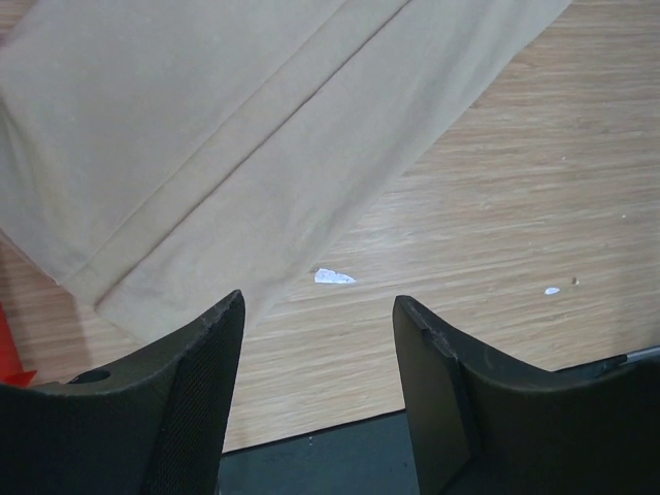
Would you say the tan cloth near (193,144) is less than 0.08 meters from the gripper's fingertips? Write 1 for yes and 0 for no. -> 0
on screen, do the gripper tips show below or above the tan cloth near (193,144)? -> below
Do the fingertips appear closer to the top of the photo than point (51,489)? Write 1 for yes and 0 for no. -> 1
